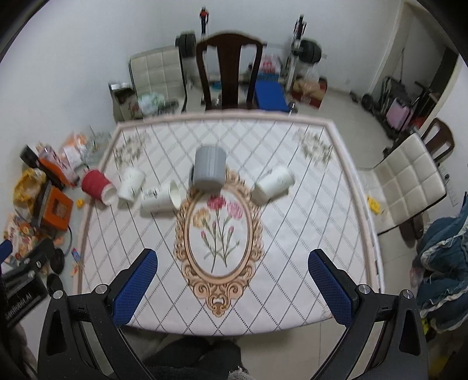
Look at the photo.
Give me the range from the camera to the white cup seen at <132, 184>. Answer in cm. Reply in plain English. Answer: The range from the camera to the white cup seen at <132, 184> is 44.3 cm.
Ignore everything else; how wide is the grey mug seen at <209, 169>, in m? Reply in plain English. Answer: From the image, the width of the grey mug seen at <209, 169> is estimated at 0.083 m.
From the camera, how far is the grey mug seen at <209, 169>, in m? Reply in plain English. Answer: Seen from the camera, the grey mug seen at <209, 169> lies at a depth of 0.429 m.
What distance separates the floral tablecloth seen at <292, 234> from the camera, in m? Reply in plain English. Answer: Looking through the camera, the floral tablecloth seen at <292, 234> is about 0.440 m away.
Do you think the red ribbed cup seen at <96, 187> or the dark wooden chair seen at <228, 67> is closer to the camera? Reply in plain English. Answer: Weighing the red ribbed cup seen at <96, 187> against the dark wooden chair seen at <228, 67> for camera distance, the nearer is the red ribbed cup.
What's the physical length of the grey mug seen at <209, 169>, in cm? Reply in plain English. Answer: The actual length of the grey mug seen at <209, 169> is close to 12.1 cm.
